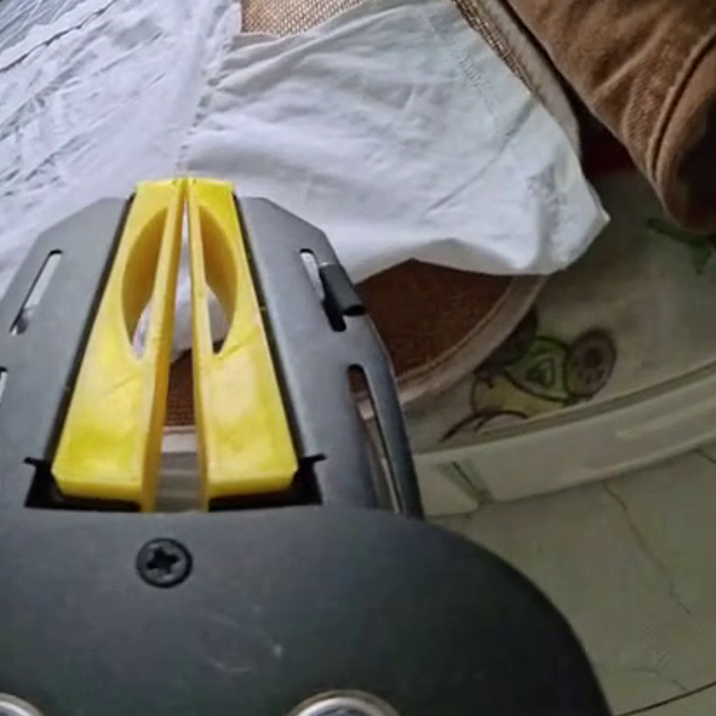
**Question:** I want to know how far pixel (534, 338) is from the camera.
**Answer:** Looks like 246 millimetres.

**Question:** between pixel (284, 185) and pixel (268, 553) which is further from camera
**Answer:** Pixel (284, 185) is the more distant one.

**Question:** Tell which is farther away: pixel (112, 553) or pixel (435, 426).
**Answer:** That would be pixel (435, 426).

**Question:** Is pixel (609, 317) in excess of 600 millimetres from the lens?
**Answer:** no

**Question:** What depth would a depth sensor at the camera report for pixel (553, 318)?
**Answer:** It's about 244 millimetres away.

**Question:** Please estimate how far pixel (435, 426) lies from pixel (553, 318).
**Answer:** About 78 millimetres apart.

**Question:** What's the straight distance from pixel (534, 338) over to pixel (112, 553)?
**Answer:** I'd say 227 millimetres.

